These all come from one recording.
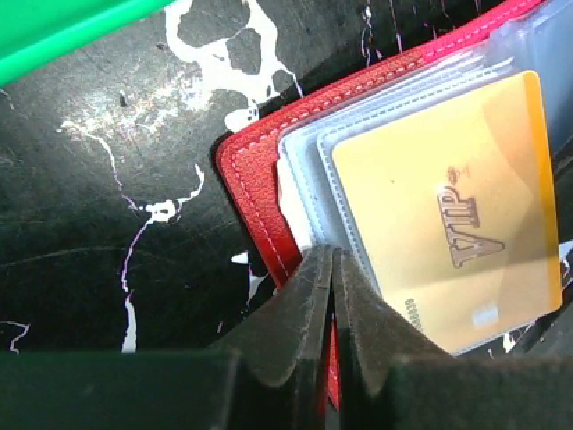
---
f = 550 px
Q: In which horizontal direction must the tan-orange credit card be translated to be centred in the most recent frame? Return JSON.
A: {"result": "left"}
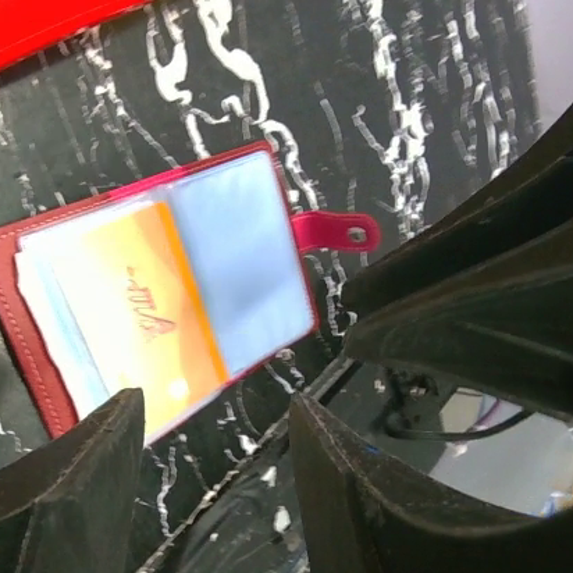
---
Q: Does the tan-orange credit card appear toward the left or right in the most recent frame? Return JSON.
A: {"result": "left"}
